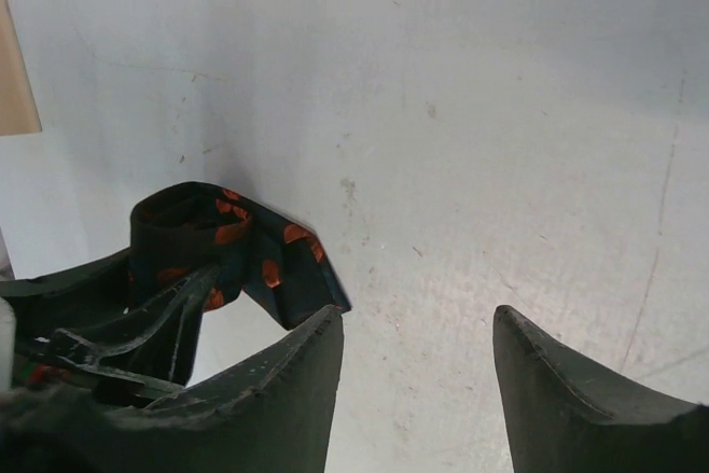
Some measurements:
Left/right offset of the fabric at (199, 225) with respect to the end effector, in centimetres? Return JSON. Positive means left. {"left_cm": 13.7}
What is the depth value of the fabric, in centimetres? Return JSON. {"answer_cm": 29.3}
